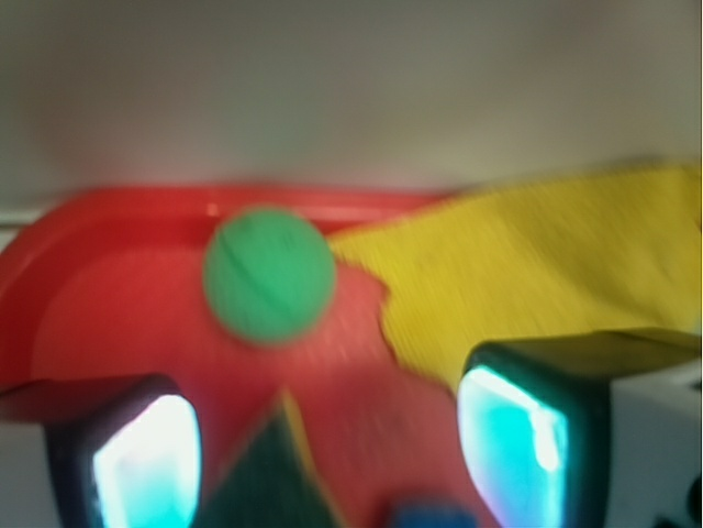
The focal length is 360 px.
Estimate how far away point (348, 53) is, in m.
0.08
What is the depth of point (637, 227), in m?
0.11
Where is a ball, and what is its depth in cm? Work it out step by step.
Position in the image: (269, 276)
Edge pixels: (269, 208), (269, 343)
Apparent span = 343 - 208 = 135 px
Real span ~ 3.9 cm
Distance from the camera = focal length * real span / apparent span = 360 * 3.9 / 135 = 10.4 cm
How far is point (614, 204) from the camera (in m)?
0.11
